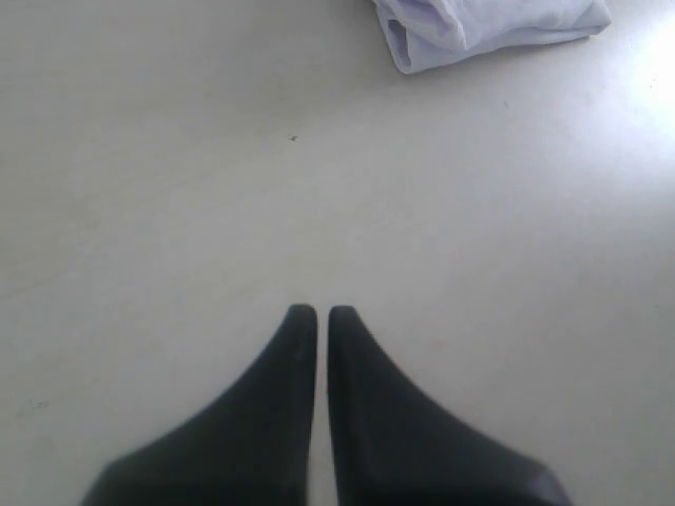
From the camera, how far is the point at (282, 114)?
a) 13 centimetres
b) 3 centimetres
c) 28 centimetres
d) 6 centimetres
c
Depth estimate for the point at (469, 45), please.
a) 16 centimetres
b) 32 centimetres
b
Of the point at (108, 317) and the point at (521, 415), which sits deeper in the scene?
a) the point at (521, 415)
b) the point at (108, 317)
a
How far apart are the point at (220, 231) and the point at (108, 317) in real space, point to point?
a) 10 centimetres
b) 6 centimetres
b
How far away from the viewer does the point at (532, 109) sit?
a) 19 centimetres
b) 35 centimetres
b
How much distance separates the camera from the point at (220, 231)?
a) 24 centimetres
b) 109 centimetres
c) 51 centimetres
a
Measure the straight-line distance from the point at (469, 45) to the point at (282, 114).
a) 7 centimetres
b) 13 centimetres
b
